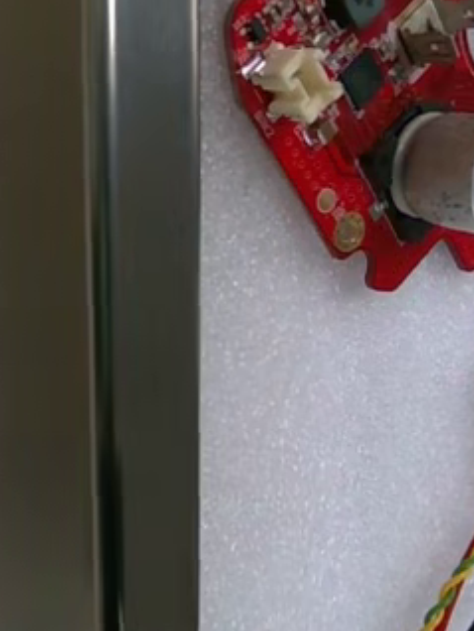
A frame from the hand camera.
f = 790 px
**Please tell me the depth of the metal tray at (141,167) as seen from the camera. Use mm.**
83 millimeters

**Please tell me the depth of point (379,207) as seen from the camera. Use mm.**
157 millimeters

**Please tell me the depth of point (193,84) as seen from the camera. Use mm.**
84 millimeters

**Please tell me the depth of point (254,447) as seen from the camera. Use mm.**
157 millimeters

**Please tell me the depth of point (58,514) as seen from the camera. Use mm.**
135 millimeters

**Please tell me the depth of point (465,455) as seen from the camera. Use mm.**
192 millimeters

